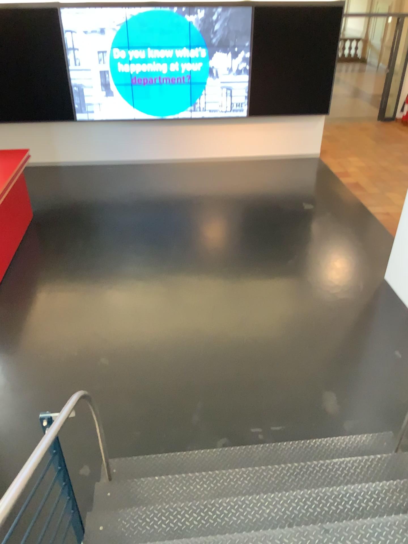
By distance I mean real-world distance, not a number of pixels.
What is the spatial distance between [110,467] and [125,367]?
1143 millimetres

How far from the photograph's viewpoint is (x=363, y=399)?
12.7 feet

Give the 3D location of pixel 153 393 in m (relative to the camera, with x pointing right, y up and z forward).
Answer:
(-0.44, -1.11, 3.96)

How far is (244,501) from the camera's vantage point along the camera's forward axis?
2.66 metres

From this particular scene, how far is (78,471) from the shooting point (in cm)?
320

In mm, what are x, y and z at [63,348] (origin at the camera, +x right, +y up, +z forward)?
(-1354, -800, 4391)

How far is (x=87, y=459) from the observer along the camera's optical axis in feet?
10.9

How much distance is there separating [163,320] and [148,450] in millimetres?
1626

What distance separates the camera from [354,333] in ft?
15.1

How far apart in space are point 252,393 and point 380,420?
41.2 inches

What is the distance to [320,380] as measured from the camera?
4.08 m

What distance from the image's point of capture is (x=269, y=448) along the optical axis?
132 inches

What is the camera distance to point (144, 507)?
263cm

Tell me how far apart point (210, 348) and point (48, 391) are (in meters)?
1.53

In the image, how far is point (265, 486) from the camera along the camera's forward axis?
9.27 ft

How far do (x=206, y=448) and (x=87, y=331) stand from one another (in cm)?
186

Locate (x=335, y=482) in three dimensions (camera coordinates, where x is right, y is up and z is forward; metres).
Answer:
(0.83, -1.35, 2.82)

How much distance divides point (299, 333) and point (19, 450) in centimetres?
276
